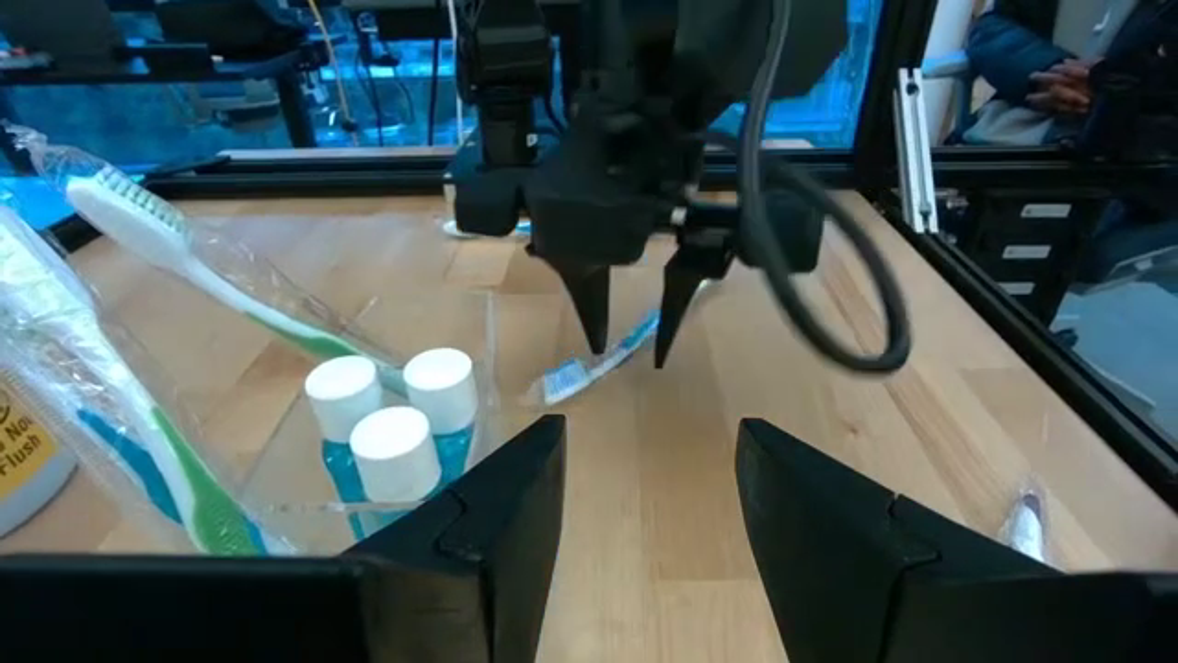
<question>How wide is the white cap at (394, 450) from the gripper's point of view?</question>
<answer>Roughly 21 millimetres</answer>
